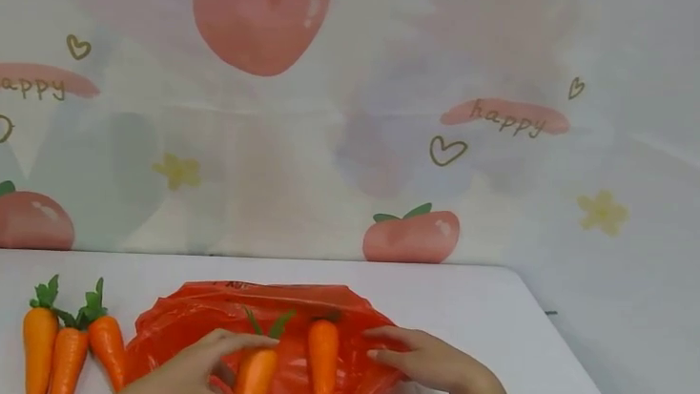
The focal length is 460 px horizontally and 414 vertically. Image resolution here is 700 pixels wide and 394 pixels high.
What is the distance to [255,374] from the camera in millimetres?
448

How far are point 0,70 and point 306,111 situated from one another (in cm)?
37.3

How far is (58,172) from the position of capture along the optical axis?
0.573 meters

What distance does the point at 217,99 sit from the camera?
0.549 m

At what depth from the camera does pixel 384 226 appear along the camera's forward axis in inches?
29.85

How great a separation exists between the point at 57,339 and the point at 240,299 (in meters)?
0.230

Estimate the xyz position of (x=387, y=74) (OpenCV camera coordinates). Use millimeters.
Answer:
(43, -168, 601)

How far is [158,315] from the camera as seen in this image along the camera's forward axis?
18.68 inches

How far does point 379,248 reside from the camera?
30.90 inches

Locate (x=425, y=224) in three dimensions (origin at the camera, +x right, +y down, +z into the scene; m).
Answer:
(0.115, 0.049, 0.771)

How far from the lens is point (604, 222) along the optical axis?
714mm

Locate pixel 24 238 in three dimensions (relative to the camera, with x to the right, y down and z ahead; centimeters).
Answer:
(-48.7, 6.9, 61.0)

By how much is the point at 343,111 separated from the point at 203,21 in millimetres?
217

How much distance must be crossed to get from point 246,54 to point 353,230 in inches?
13.74

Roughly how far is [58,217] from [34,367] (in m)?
0.248

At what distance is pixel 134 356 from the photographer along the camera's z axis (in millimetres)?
444

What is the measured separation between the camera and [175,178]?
0.616 meters
